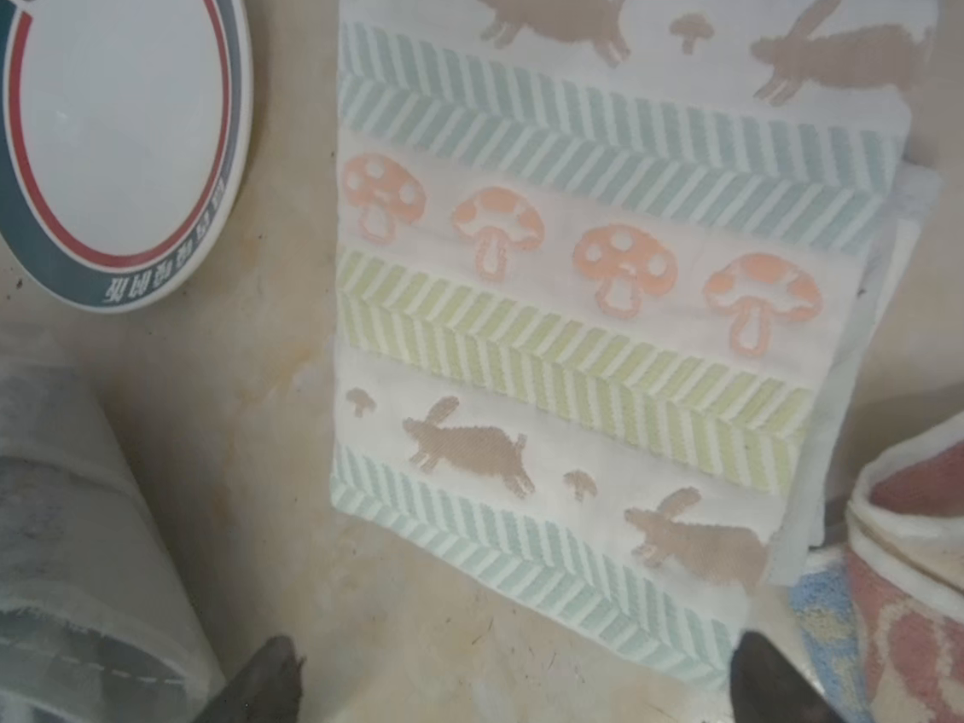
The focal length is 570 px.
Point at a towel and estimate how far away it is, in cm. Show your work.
Pixel: (632, 54)
Opposite edges: (336, 171), (855, 297)
Apparent span = sqrt((855 - 336)^2 + (297 - 171)^2) = 534 px
Real span: about 15.1 cm
Depth = focal length * real span / apparent span = 570 * 15.1 / 534 = 16.1 cm
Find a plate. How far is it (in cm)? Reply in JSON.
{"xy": [109, 72], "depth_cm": 25.4}
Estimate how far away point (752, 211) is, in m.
0.15
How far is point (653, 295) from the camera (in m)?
0.16
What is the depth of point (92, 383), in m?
0.29
